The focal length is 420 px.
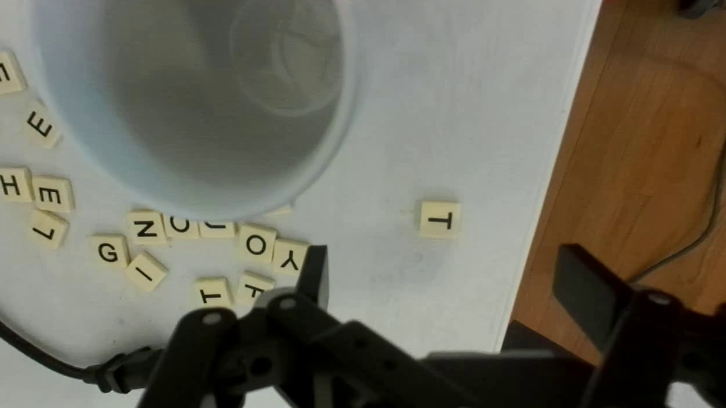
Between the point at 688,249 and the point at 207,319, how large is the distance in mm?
981

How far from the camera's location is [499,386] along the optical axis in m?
0.087

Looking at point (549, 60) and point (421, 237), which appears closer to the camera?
point (549, 60)

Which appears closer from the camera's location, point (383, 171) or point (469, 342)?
point (383, 171)

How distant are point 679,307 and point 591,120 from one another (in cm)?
75.6

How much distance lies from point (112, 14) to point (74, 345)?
23.3 centimetres

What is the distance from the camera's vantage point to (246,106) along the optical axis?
0.623 ft

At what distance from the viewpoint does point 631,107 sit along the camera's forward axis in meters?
0.751

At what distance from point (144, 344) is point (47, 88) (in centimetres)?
20.2

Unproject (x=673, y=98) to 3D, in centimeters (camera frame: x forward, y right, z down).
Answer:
(73.6, 53.7, -18.4)

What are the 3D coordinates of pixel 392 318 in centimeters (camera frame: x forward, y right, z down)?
(23.5, 1.6, 6.3)

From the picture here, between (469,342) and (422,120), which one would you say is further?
(469,342)

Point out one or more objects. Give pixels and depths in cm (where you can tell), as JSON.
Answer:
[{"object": "black plug", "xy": [121, 371], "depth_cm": 24.2}, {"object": "letter tiles", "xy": [147, 228], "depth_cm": 23.1}, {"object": "cord", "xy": [40, 356]}, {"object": "pale mug", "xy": [194, 111], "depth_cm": 15.9}]

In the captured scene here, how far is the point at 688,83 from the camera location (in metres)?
0.725

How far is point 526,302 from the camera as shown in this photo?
92.6 centimetres

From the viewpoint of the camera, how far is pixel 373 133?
20.1 cm

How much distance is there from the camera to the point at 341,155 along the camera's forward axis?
0.207m

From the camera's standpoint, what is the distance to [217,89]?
0.182m
